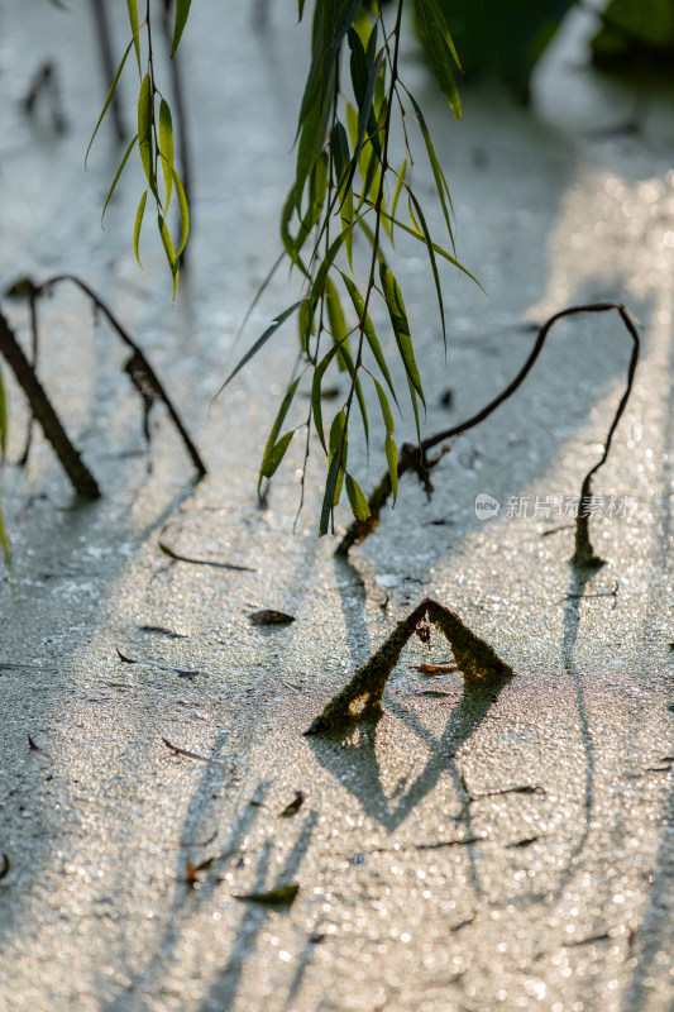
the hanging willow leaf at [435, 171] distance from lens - 99.2 cm
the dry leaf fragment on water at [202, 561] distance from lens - 124.6 cm
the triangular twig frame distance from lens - 107.1 cm
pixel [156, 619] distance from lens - 117.9 cm
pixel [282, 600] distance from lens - 120.4 cm
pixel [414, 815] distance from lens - 100.0 cm
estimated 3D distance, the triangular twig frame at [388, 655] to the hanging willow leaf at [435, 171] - 32.5 cm
